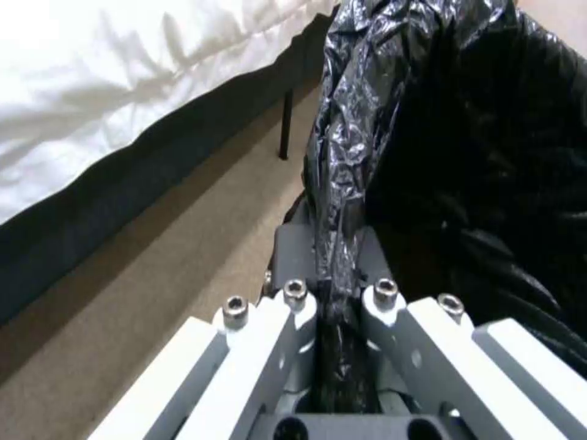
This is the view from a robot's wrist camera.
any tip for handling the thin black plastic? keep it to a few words pull gently so it doesn't tear
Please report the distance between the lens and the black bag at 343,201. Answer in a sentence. I'd say 10.6 cm.
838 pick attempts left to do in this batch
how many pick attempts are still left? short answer 838 pick attempts
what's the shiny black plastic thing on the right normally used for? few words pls lining a bin, holding trash
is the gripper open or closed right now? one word Closed
